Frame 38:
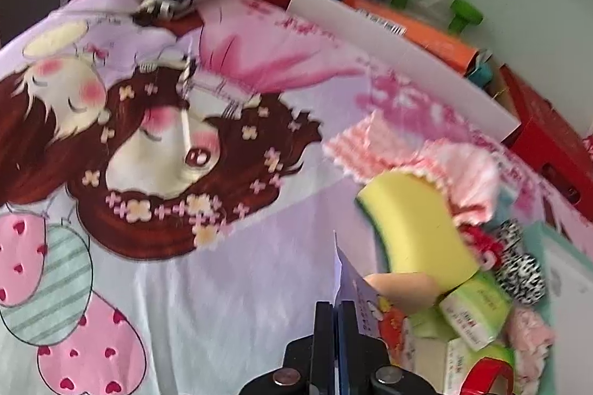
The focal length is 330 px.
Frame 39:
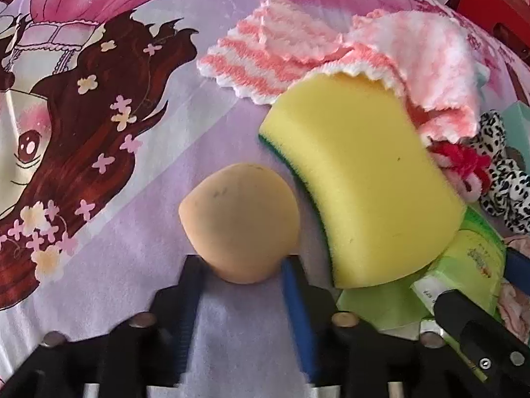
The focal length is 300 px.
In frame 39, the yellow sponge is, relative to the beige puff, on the right.
